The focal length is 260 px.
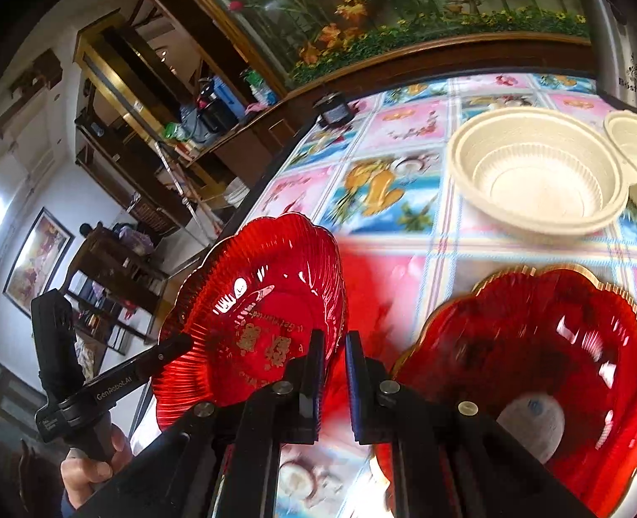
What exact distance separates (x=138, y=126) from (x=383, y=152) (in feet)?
7.647

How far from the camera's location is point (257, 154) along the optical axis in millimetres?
1424

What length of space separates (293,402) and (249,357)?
0.136 meters

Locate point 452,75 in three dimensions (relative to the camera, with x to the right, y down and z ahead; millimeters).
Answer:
(244, -351, 345)

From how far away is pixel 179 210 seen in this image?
3302 mm

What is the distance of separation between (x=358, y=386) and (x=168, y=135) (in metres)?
2.115

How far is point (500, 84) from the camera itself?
0.264 meters

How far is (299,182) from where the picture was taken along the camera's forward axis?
363 mm

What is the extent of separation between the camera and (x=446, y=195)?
0.201 meters

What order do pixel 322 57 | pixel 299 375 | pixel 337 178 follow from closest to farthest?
pixel 299 375 → pixel 337 178 → pixel 322 57

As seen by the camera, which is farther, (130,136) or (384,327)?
(130,136)

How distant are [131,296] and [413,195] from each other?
4.211 ft

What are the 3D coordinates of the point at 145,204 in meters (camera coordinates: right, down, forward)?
(-2.680, -0.859, 3.272)

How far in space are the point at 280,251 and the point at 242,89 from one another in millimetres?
1477

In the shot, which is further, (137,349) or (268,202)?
(137,349)

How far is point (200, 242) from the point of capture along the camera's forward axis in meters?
2.632

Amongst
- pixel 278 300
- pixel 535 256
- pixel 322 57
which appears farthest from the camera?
pixel 322 57

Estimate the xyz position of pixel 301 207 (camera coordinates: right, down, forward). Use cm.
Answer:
(-2.2, -6.3, 31.4)

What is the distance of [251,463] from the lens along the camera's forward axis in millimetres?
45

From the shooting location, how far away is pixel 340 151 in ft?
1.165

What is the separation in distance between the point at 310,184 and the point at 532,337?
1.001ft

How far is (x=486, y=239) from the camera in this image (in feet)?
0.514

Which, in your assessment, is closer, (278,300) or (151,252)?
(278,300)
